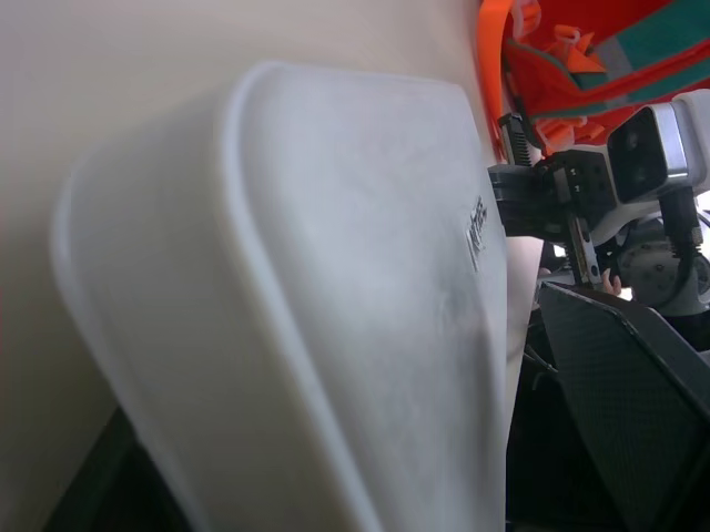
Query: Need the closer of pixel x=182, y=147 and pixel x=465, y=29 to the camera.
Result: pixel x=182, y=147
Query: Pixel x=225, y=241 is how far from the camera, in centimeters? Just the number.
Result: 5.9
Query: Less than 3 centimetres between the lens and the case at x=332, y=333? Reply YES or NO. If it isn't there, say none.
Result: NO.
